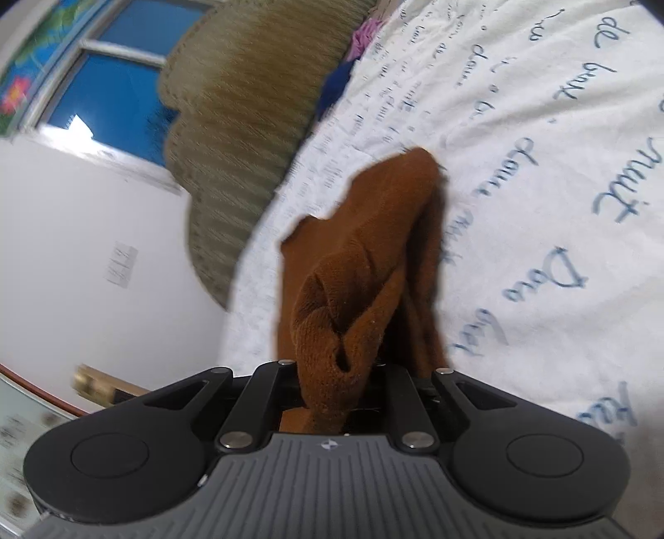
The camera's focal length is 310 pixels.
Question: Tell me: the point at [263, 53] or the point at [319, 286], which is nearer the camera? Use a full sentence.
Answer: Between the point at [263, 53] and the point at [319, 286], the one closer to the camera is the point at [319, 286].

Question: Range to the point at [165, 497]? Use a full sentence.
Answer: The picture puts the point at [165, 497] at a depth of 3.6 centimeters.

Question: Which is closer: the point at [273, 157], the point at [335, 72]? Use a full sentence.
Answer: Comparing the point at [273, 157] and the point at [335, 72], the smaller distance from the camera belongs to the point at [335, 72].

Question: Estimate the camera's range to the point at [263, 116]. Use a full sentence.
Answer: Looking through the camera, the point at [263, 116] is about 119.2 centimeters away.

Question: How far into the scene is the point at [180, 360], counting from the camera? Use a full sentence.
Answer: In camera coordinates, the point at [180, 360] has a depth of 118.3 centimeters.

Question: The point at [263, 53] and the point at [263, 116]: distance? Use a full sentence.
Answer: The 3D distance between the point at [263, 53] and the point at [263, 116] comes to 37.2 centimeters.

